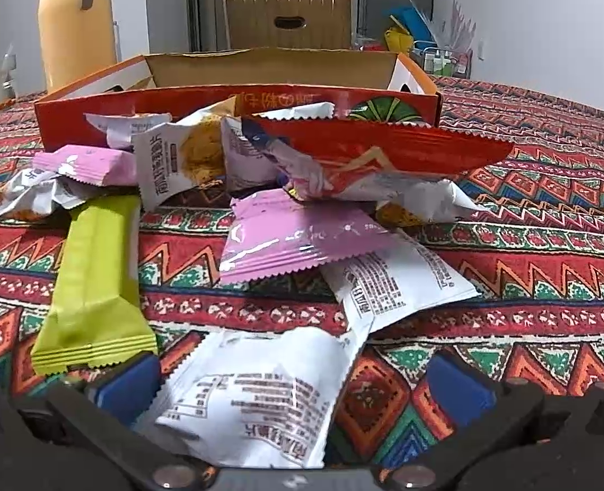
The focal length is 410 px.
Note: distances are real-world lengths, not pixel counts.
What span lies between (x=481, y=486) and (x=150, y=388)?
9.4 cm

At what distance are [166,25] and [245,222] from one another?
10.435 feet

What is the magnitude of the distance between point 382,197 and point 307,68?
1.117 feet

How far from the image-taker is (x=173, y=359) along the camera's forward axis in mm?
158

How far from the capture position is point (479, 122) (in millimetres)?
453

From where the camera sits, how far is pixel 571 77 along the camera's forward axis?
0.92 meters

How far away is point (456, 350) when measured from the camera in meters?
0.16

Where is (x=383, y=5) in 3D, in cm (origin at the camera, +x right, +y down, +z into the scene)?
(60.5, -178.0, 261.5)

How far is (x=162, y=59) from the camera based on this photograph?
0.46 meters

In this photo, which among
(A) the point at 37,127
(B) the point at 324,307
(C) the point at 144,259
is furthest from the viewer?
(A) the point at 37,127

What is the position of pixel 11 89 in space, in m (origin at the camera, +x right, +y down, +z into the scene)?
(-0.564, -0.311, 0.608)

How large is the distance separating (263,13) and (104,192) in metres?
1.10

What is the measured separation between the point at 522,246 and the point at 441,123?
250 millimetres

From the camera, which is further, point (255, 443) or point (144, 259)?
point (144, 259)

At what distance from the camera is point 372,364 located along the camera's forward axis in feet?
0.51

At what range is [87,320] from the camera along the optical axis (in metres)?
0.15

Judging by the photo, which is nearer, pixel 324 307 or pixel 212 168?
pixel 324 307

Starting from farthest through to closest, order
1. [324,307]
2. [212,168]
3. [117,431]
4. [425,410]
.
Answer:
[212,168], [324,307], [425,410], [117,431]

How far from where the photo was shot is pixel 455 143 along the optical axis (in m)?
0.14

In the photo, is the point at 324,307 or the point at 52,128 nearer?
the point at 324,307

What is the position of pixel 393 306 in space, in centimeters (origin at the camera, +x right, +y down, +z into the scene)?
(3.7, 2.5, 16.2)

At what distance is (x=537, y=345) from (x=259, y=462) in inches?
5.41

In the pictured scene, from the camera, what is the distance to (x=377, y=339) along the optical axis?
0.17m
